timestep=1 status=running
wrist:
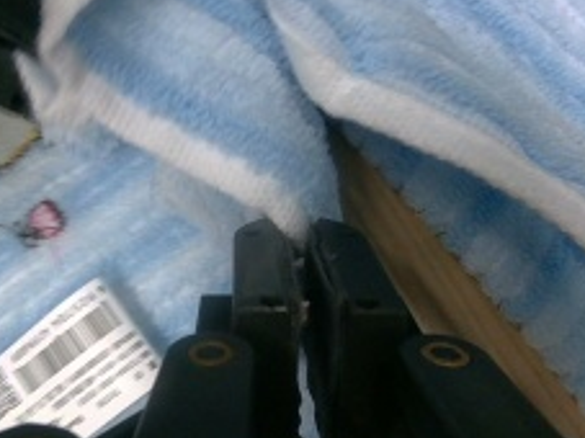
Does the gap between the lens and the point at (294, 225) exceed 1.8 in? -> Yes.
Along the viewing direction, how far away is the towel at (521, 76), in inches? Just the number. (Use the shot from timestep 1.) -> 4.2
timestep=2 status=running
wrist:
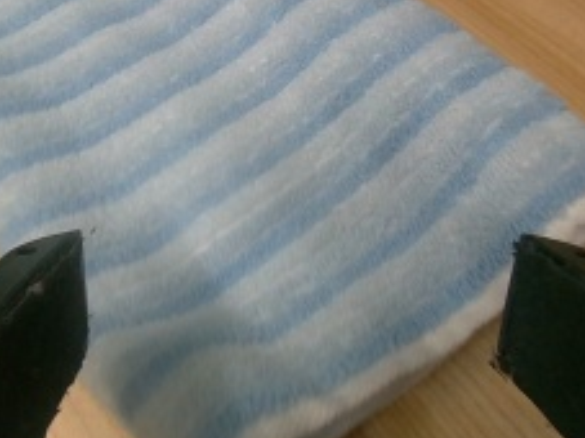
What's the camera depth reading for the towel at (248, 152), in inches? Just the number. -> 6.5
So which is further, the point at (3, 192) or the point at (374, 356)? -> point at (3, 192)
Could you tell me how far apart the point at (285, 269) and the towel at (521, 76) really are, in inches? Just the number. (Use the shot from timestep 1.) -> 2.3
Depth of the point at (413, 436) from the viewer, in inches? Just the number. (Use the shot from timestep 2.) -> 5.3
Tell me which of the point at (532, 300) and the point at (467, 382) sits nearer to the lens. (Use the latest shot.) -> point at (532, 300)
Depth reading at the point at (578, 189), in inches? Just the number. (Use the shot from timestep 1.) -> 3.8
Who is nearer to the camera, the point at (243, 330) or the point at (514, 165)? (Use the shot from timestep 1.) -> point at (243, 330)
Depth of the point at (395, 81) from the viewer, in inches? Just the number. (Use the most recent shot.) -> 6.8
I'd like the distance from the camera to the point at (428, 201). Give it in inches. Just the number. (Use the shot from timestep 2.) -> 6.1
